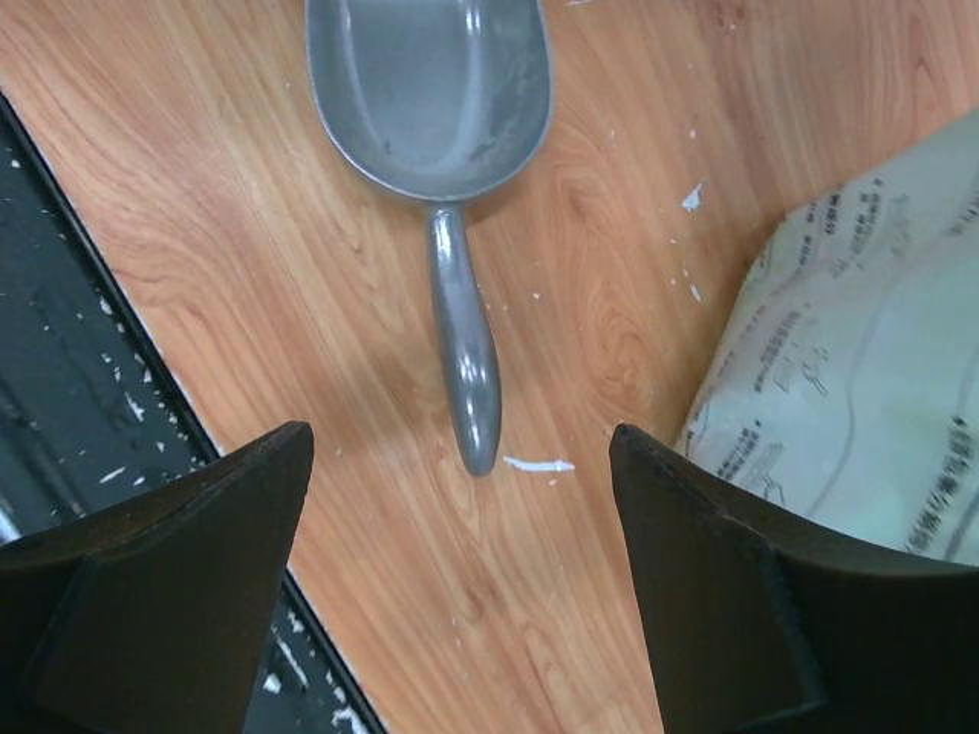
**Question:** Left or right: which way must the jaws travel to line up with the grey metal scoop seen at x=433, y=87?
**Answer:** Left.

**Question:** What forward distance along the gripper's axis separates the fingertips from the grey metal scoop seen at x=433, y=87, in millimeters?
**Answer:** 141 mm.

